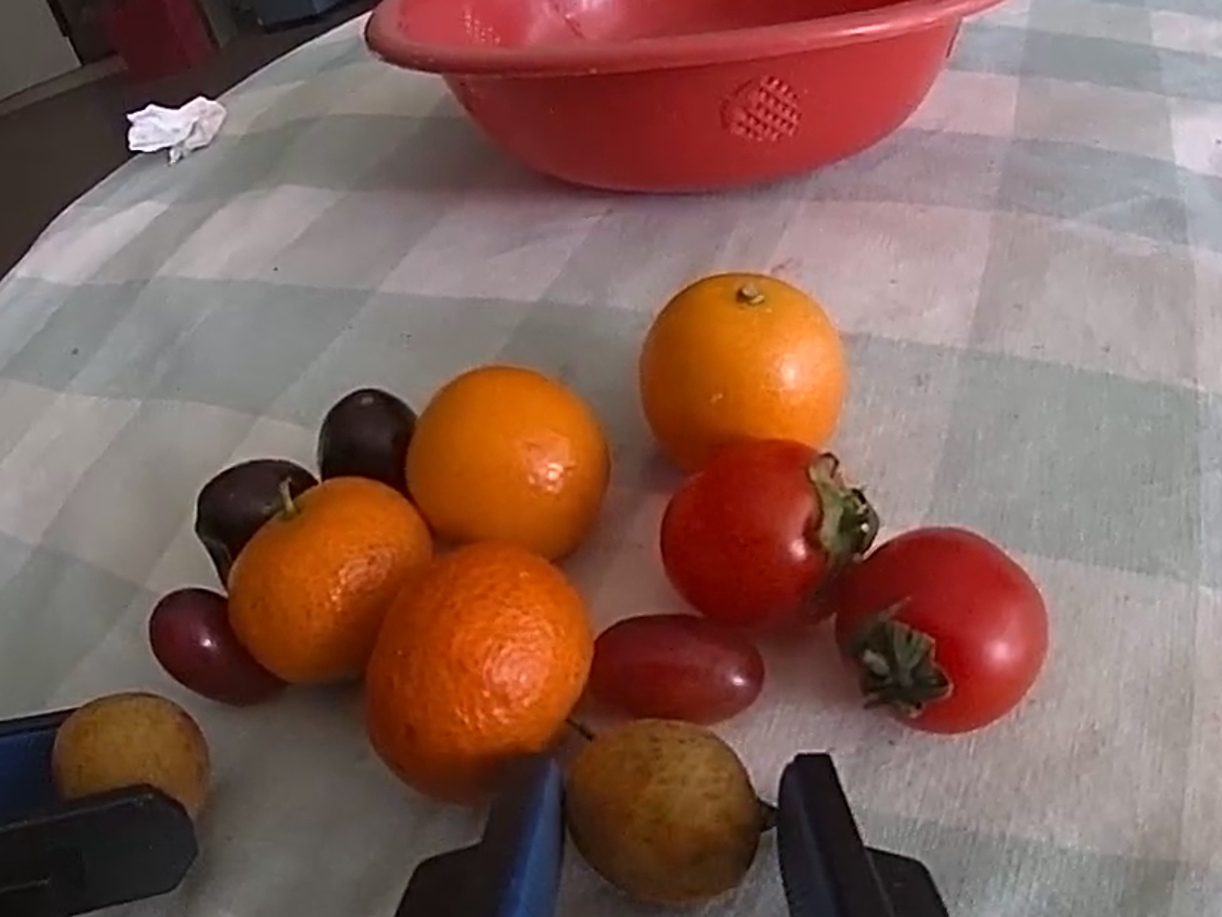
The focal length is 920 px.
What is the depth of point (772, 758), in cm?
14.0
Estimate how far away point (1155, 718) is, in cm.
13.0
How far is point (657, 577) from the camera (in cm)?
16.6
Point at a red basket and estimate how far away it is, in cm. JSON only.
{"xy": [741, 37], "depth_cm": 17.0}
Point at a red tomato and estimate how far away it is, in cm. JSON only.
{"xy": [940, 621], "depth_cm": 12.1}
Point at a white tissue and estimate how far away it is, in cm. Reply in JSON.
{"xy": [155, 125], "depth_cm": 33.9}
